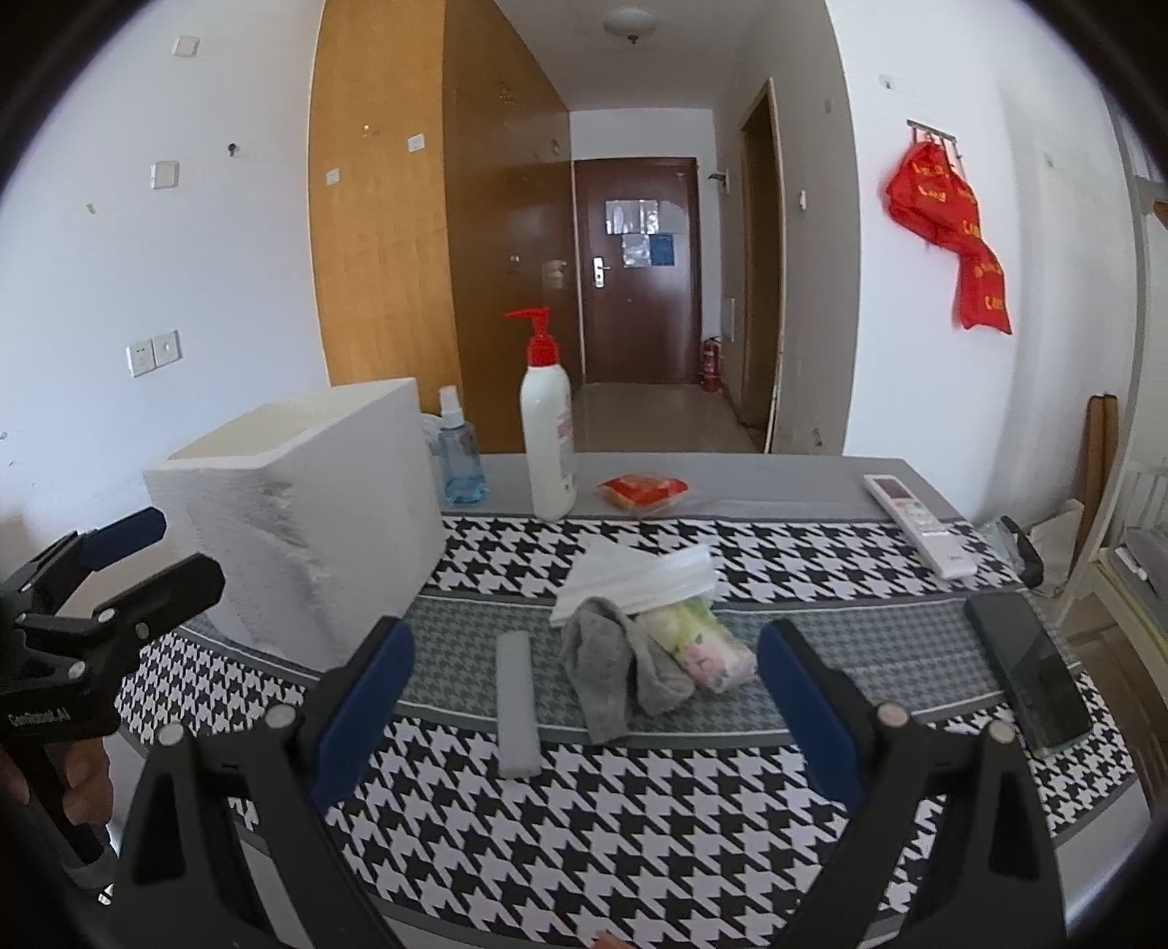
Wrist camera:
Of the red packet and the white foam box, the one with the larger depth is the red packet.
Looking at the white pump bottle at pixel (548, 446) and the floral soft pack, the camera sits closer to the floral soft pack.
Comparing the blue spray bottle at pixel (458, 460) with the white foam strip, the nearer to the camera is the white foam strip.
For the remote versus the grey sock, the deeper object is the remote.
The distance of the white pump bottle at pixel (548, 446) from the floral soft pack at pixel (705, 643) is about 0.229 m.
